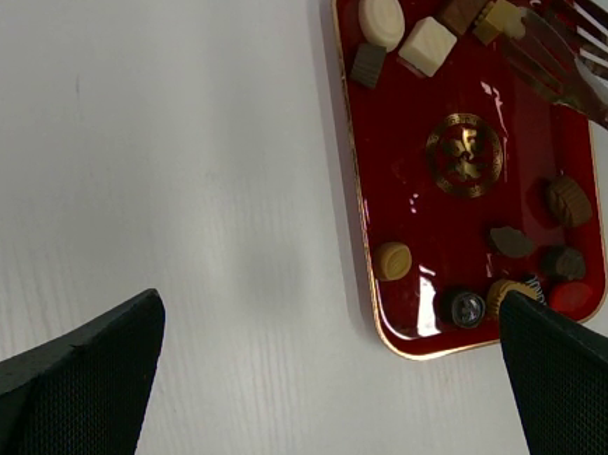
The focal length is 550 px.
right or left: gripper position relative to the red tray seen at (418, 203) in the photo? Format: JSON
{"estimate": "left"}
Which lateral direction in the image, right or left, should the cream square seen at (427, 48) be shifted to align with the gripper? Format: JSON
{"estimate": "left"}
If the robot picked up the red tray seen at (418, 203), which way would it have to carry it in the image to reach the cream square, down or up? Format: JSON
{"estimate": "up"}
